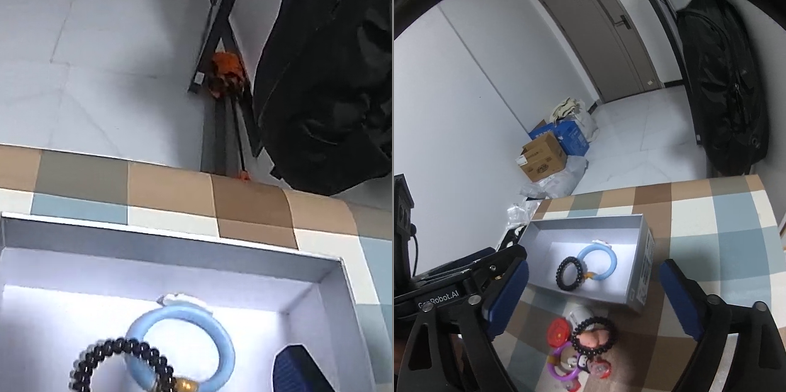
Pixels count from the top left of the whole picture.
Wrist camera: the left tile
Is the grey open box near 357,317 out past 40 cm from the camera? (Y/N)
N
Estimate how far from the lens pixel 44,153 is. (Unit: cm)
29.8 cm
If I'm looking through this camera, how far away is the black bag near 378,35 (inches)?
16.6 in
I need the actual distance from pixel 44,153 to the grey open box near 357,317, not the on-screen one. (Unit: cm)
23.0 cm
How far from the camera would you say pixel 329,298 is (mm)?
234 mm
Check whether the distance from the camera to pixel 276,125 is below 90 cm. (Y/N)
Y
